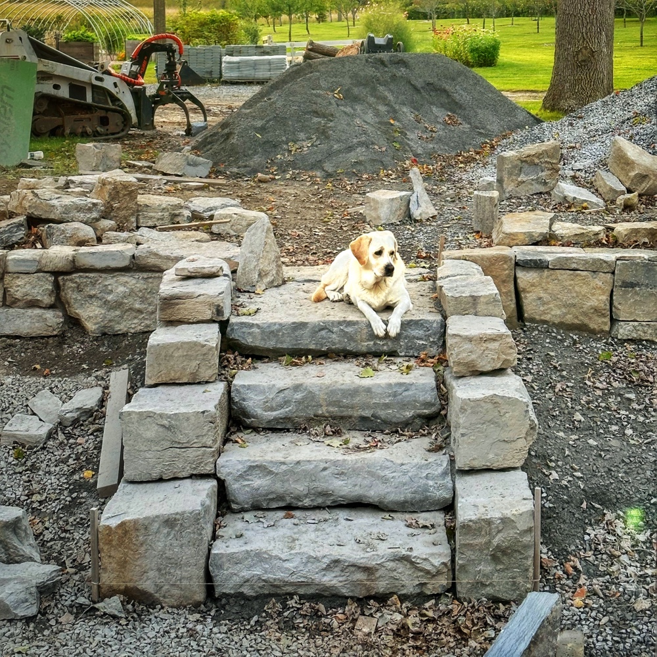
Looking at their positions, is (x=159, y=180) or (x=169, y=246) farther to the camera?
(x=159, y=180)

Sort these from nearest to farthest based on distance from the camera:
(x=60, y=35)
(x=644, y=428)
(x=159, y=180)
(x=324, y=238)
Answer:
(x=644, y=428) → (x=324, y=238) → (x=159, y=180) → (x=60, y=35)

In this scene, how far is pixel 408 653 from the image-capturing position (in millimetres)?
4352

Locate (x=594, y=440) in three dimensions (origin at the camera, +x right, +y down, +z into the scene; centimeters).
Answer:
(184, 77, 563)

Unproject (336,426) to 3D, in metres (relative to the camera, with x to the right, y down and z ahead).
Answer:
(0.05, 0.66, 5.52)

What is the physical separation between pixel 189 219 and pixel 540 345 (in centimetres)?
443

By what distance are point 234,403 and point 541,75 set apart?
1867cm

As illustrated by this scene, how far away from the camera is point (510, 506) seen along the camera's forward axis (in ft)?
15.1

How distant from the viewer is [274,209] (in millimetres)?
10297

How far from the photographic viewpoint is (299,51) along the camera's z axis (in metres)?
30.5

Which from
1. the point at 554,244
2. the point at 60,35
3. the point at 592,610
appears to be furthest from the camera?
the point at 60,35

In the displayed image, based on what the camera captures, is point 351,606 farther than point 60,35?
No

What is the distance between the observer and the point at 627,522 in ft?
16.8

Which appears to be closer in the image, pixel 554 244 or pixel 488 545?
pixel 488 545

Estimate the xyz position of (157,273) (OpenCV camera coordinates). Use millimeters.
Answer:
(-1590, -510, 7566)

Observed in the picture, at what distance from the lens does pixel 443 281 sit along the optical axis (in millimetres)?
5980

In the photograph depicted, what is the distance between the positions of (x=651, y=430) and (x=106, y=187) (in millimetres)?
5986

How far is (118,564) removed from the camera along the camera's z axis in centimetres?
474

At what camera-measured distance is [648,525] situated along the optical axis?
5.09 m

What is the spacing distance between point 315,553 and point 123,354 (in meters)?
3.34

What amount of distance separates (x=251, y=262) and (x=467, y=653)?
344 centimetres

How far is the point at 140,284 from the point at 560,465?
416cm

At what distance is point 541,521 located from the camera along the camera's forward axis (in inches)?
197
